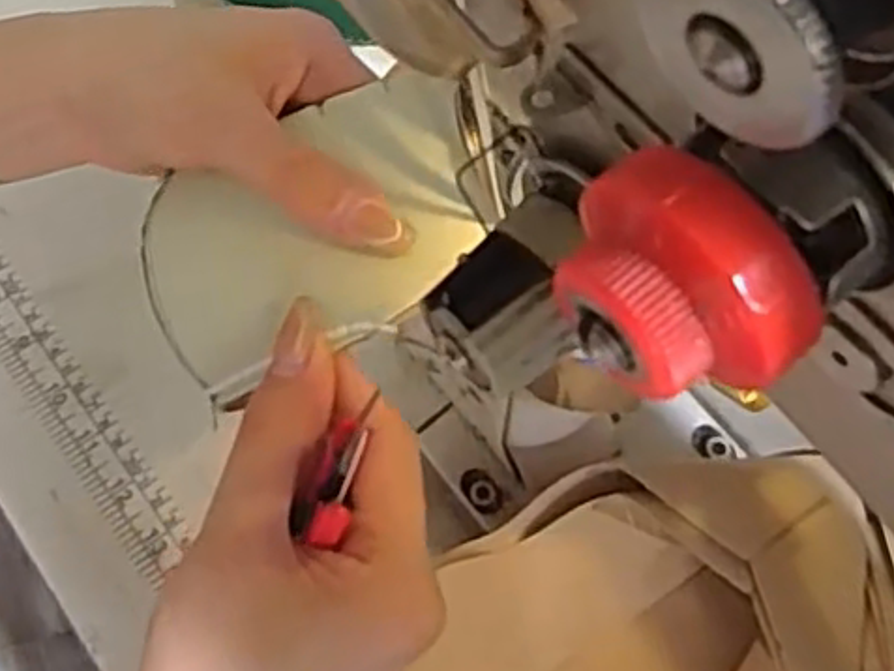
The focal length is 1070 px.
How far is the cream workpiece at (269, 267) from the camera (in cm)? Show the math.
Endpoints: (152, 310), (465, 152)
Real span ≈ 10.1 cm
Span in pixels = √((465 - 152)² + (310 - 152)²) = 351 px
Depth = focal length × real span / span in pixels = 1070 × 10.1 / 351 = 30.8 cm
